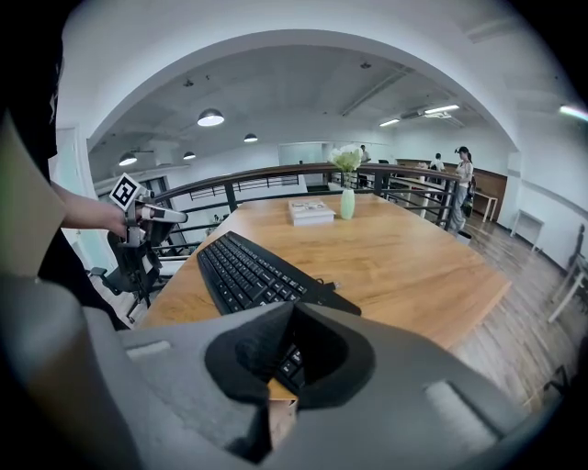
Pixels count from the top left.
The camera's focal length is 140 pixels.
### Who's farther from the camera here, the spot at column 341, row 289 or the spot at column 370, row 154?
spot at column 370, row 154

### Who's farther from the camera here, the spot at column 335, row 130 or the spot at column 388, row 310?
spot at column 335, row 130

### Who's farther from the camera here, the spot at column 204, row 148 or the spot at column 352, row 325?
spot at column 204, row 148

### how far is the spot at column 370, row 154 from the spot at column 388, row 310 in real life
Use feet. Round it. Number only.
24

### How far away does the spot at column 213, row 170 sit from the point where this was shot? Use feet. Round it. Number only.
17

